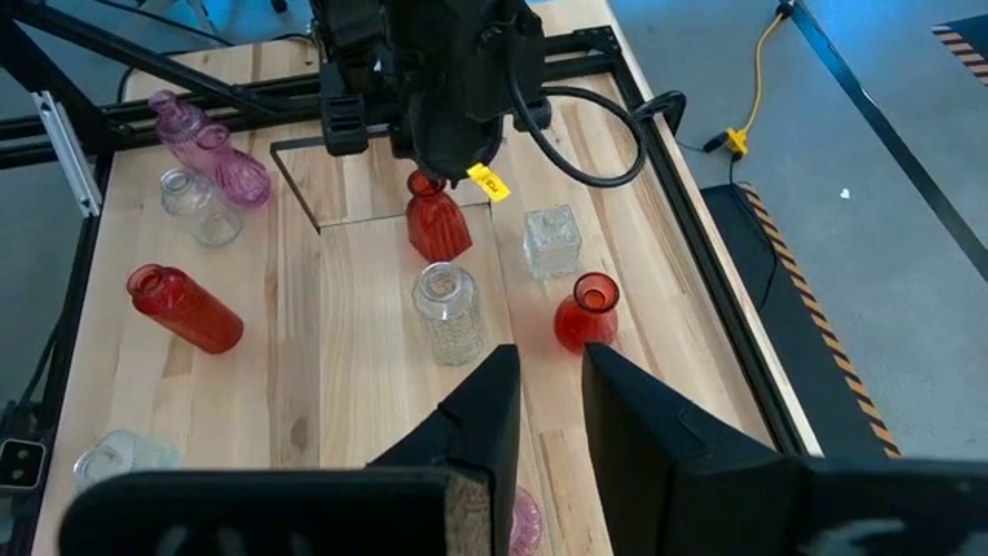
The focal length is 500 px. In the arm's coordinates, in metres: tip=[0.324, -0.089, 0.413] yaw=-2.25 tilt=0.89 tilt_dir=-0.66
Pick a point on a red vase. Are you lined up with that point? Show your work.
Red vase: pixel (440, 240)
Going straight down, the gripper lands at: (524, 521)
Gap right in the image: about -0.084 m
Gap up in the image: about 0.260 m
Image right, in the arm's axes = (cos(yaw), sin(yaw)) = (cos(-2.25), sin(-2.25)) = (-0.628, -0.778)
Image up, in the arm's axes = (-sin(yaw), cos(yaw)) = (0.778, -0.628)
Move = gap right * image right + gap up * image up = -0.084 * (-0.628, -0.778) + 0.260 * (0.778, -0.628) = (0.255, -0.098) m
New position = tip + move = (0.324, -0.089) + (0.255, -0.098) = (0.579, -0.187) m
Length of the move = sqrt(0.255^2 + (-0.098)^2) = 0.273 m
Lined up (within 0.02 m)? 0.273 >= 0.02, so no
